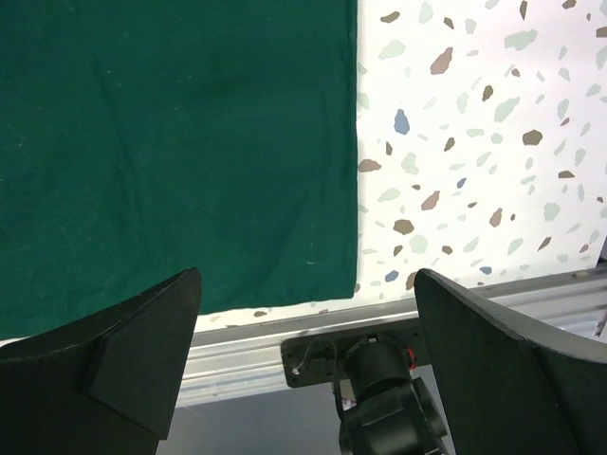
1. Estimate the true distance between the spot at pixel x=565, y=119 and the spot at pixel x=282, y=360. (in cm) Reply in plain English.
The direct distance between the spot at pixel x=565, y=119 and the spot at pixel x=282, y=360 works out to 35.9 cm.
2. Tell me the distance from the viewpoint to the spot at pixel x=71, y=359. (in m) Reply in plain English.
In camera coordinates, the spot at pixel x=71, y=359 has a depth of 0.070 m.
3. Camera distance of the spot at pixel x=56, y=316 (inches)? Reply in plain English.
The camera sees the spot at pixel x=56, y=316 at a depth of 13.9 in.
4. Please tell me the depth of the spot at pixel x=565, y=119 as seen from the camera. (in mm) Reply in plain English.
The distance from the camera to the spot at pixel x=565, y=119 is 324 mm.
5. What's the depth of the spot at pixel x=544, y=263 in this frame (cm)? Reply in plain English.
The camera is separated from the spot at pixel x=544, y=263 by 40.4 cm.
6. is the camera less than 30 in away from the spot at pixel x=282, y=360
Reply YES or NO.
YES
